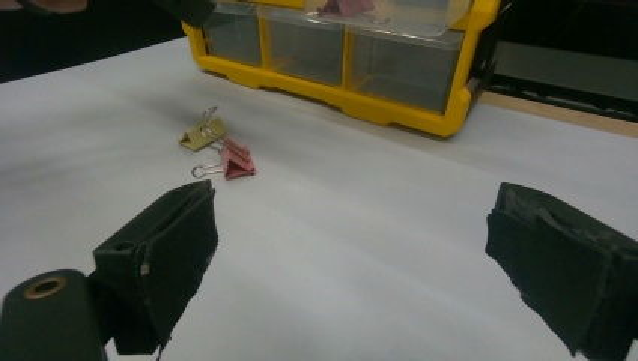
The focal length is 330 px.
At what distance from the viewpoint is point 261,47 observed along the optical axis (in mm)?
420

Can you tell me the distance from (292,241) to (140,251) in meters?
0.177

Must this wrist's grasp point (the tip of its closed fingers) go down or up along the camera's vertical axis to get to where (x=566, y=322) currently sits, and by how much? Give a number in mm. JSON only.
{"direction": "down", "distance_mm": 23}

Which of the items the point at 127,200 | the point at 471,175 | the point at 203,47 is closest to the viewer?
the point at 127,200

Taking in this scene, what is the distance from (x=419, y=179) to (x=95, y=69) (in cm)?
52.5

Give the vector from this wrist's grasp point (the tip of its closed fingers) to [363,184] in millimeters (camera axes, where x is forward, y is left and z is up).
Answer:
(174, -30, 3)

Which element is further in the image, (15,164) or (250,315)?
(15,164)

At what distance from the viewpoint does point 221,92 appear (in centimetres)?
43.9

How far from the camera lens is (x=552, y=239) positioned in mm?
70

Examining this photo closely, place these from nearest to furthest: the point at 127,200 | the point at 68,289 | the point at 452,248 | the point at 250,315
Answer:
the point at 68,289, the point at 250,315, the point at 452,248, the point at 127,200

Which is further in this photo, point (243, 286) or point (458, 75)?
point (458, 75)

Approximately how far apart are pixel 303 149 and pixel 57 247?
213mm

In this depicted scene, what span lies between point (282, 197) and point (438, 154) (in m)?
0.161

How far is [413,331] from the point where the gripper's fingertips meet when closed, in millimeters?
115

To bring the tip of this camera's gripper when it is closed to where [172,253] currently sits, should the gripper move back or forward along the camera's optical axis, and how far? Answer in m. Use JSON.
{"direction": "back", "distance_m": 0.042}

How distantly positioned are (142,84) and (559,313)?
0.522 meters

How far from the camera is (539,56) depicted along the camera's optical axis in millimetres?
1349

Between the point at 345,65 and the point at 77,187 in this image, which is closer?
the point at 77,187

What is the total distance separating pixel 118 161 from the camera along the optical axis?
31.7 cm

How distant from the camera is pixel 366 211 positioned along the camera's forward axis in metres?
0.259

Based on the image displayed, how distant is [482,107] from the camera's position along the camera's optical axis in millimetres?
397

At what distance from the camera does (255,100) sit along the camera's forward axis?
0.420 metres

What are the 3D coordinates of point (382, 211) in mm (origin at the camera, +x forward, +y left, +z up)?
(259, -51, -25)

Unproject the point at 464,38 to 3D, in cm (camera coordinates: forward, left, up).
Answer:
(28.5, -12.8, 12.4)

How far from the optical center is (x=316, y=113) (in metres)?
0.391

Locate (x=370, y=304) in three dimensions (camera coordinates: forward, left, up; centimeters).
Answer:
(19.7, -3.2, -7.5)

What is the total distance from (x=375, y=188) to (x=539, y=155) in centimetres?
17.3
